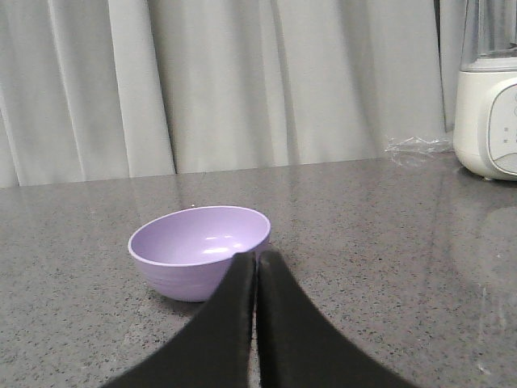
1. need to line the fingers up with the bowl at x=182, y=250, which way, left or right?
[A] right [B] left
[B] left
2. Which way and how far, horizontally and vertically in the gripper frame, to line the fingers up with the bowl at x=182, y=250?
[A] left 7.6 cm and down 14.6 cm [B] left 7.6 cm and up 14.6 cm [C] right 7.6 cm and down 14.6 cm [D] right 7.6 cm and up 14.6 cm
[A] left 7.6 cm and down 14.6 cm
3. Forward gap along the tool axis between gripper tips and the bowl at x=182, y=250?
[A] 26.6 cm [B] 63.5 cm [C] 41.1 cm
[A] 26.6 cm
